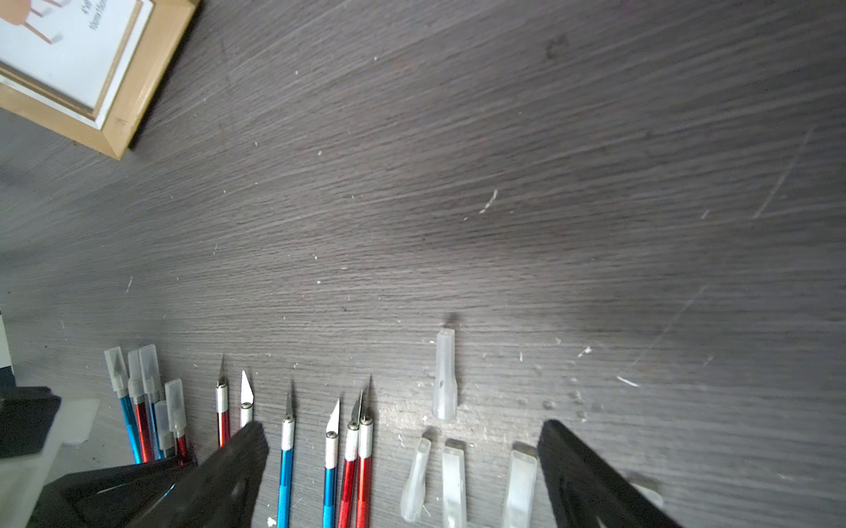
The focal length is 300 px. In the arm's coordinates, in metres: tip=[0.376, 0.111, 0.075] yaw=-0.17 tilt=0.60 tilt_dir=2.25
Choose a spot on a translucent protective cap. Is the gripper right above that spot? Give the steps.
Translucent protective cap: at (444, 397)
Spot straight below the gripper: (467, 363)
Gap right in the image ≈ -0.008 m
Gap up in the image ≈ -0.015 m
Image right, in the arm's axes = (cos(yaw), sin(yaw)) = (cos(-0.17), sin(-0.17)) = (0.986, -0.169)
Image up, in the arm's axes = (-sin(yaw), cos(yaw)) = (0.169, 0.986)
Move = gap right × image right + gap up × image up = -0.008 × (0.986, -0.169) + (-0.015) × (0.169, 0.986) = (-0.010, -0.013) m
Goal = tip + move = (0.376, 0.111) + (-0.010, -0.013) = (0.366, 0.098) m
Distance to move = √((-0.010)² + (-0.013)²) = 0.016 m
Lined up (within 0.02 m)? 0.016 < 0.02, so yes
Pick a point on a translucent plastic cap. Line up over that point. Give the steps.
Translucent plastic cap: at (174, 398)
Spot straight below the gripper: (467, 363)
Gap right in the image ≈ -0.266 m
Gap up in the image ≈ -0.076 m
Image right, in the arm's axes = (cos(yaw), sin(yaw)) = (cos(-0.17), sin(-0.17)) = (0.986, -0.169)
Image up, in the arm's axes = (-sin(yaw), cos(yaw)) = (0.169, 0.986)
Move = gap right × image right + gap up × image up = -0.266 × (0.986, -0.169) + (-0.076) × (0.169, 0.986) = (-0.275, -0.030) m
Goal = tip + move = (0.376, 0.111) + (-0.275, -0.030) = (0.101, 0.081) m
Distance to move = √((-0.275)² + (-0.030)²) = 0.277 m
Lined up to begin with (within 0.02 m)? 0.277 ≥ 0.02, so no
